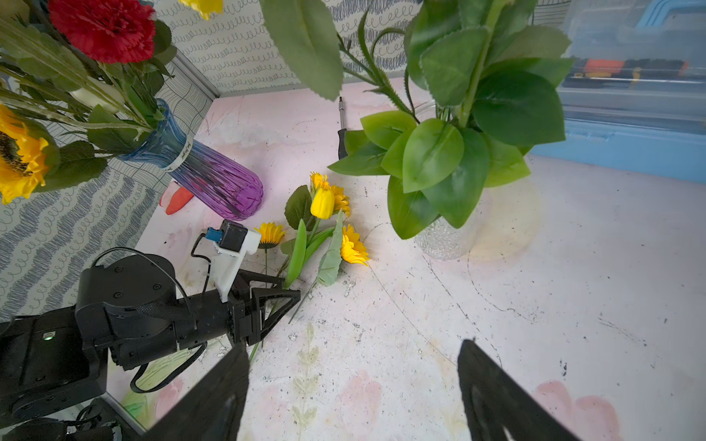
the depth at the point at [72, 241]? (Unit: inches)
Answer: 22.2
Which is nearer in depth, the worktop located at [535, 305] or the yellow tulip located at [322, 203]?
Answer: worktop
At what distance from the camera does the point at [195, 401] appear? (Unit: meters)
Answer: 0.067
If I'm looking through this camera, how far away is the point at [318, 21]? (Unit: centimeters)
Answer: 10.9
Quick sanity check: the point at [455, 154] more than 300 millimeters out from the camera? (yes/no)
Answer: no
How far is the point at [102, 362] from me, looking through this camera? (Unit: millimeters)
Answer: 236
